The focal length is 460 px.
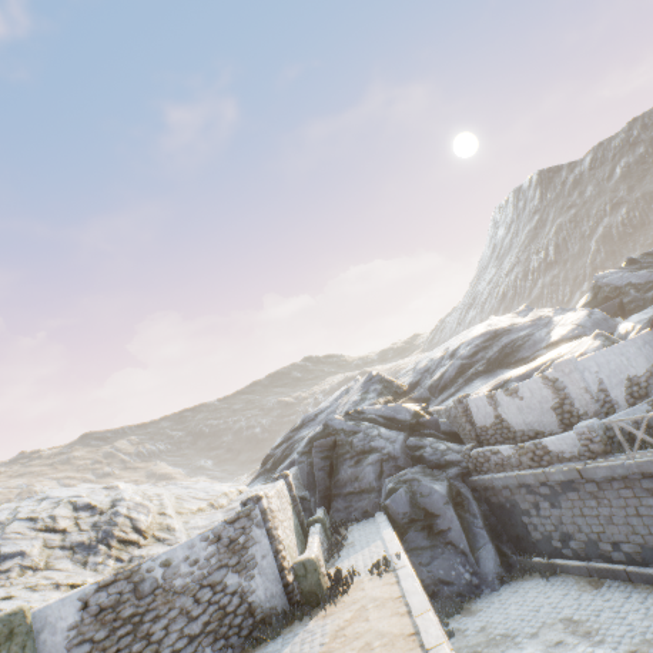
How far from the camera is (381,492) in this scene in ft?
69.2

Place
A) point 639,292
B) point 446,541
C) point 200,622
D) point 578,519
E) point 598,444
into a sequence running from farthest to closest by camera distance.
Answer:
point 639,292 > point 446,541 > point 578,519 > point 598,444 > point 200,622

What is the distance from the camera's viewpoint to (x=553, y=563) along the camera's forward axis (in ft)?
54.8

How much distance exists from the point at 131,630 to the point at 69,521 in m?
10.2

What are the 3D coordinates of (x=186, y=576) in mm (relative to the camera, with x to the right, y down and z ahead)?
(-3501, 6235, 12392)

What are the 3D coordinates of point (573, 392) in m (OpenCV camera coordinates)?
(8.72, 2.28, 16.06)

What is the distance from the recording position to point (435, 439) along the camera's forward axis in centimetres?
2265

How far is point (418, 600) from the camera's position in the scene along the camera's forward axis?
34.3 ft

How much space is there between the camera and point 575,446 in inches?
612

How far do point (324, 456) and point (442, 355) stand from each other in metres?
14.4

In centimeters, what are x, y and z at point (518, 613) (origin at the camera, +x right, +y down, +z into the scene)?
(615, 904, 1538)

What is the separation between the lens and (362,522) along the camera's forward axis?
819 inches

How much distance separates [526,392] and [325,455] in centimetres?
1064

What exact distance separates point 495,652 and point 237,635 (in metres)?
7.40

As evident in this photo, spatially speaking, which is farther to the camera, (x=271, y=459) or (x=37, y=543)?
(x=271, y=459)

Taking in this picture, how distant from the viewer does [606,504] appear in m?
14.8

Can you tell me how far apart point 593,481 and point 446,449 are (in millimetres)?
7353

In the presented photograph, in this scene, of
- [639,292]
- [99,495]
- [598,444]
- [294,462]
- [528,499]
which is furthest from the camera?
[639,292]

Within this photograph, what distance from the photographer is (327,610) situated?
41.3ft

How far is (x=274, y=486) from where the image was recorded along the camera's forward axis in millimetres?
18261

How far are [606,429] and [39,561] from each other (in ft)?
64.2

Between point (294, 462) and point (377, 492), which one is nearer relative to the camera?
point (377, 492)

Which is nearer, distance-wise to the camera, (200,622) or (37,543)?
(200,622)
